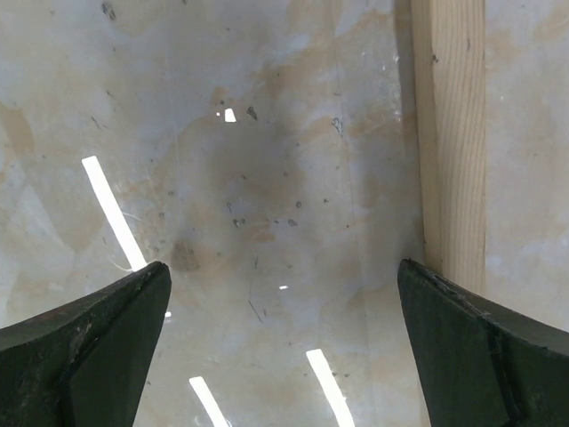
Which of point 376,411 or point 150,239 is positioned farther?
point 376,411

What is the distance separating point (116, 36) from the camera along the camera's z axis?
0.424 ft

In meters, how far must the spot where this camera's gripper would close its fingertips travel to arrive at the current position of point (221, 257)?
0.025

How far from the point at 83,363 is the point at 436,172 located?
11.7cm

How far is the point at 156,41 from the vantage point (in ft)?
0.422

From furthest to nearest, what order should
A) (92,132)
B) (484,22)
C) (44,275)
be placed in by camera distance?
(44,275)
(92,132)
(484,22)

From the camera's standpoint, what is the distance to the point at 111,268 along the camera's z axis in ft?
0.523

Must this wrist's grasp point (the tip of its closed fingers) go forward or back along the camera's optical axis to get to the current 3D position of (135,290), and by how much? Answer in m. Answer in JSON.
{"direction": "back", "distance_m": 0.032}

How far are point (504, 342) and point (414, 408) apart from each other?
0.117 metres

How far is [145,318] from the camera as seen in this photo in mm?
124

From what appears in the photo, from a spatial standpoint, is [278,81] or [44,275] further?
[44,275]

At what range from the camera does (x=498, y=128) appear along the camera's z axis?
0.130m

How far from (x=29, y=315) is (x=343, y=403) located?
146 mm

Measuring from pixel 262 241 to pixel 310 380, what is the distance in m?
0.070

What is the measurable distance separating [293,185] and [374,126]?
0.035m

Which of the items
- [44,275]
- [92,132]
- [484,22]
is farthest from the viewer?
[44,275]

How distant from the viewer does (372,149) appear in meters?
0.135

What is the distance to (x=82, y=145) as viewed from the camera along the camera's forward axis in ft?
0.468

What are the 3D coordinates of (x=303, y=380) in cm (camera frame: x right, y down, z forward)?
(0.9, 7.5, 17.2)

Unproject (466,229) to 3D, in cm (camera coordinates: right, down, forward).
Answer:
(6.4, 0.5, 13.4)

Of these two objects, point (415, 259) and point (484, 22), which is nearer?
point (484, 22)

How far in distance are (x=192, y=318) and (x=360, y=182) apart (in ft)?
0.298

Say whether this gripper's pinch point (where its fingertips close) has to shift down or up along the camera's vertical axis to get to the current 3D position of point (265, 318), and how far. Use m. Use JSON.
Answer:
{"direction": "down", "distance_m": 0.023}

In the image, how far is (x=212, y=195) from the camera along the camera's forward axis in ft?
0.477

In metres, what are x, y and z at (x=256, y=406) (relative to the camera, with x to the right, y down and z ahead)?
(-0.013, 0.090, 0.179)

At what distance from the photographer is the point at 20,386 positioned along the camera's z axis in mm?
68

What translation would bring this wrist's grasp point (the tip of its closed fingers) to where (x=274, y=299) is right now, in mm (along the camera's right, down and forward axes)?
(-4, 14, 10)
